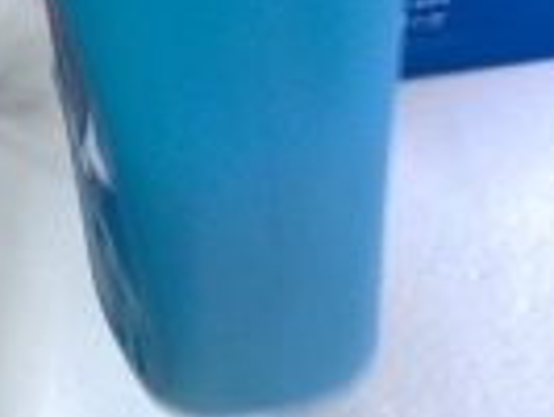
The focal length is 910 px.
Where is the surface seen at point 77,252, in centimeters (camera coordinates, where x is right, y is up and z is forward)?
(-7.3, -1.6, 32.5)

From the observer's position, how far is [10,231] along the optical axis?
333mm

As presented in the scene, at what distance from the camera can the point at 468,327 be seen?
29.3 cm

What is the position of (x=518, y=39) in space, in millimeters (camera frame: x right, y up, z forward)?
(95, 67, 363)

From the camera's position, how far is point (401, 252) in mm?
315

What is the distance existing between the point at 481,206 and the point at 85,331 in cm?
14.5

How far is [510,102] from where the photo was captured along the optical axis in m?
0.361

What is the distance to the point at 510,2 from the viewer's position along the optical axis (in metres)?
0.348

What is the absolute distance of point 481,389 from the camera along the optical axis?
27.8 centimetres

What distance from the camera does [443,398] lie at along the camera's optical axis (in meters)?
0.276

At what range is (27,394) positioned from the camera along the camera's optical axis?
0.939ft

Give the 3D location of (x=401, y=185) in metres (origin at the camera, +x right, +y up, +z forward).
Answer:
(0.045, 0.008, 0.336)

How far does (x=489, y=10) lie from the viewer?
0.350m
